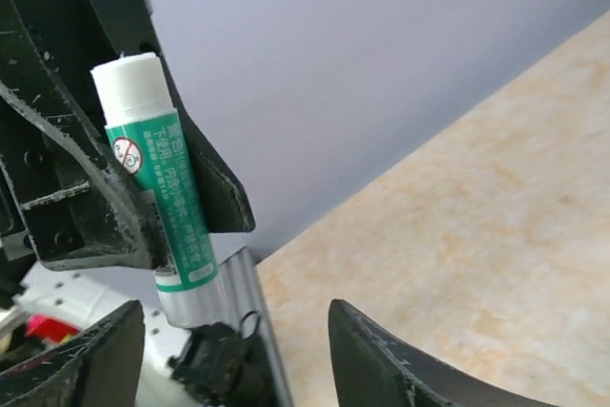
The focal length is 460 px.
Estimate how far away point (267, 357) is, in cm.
63.1
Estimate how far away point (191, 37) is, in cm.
62.7
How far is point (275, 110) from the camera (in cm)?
70.5
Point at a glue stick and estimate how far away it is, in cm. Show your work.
Location: (144, 133)
Edge pixels: (122, 58), (205, 324)
Size in pixels = sqrt((205 - 122)**2 + (324 - 58)**2) = 279 px
True size ~ 7.3 cm
Depth = focal length * true size / size in pixels = 460 * 7.3 / 279 = 12.0 cm
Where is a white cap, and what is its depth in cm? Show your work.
Location: (129, 79)
Edge pixels: (99, 98), (164, 80)
Size in pixels = sqrt((164 - 99)**2 + (98 - 80)**2) = 67 px
True size ~ 1.7 cm
Depth = focal length * true size / size in pixels = 460 * 1.7 / 67 = 11.7 cm
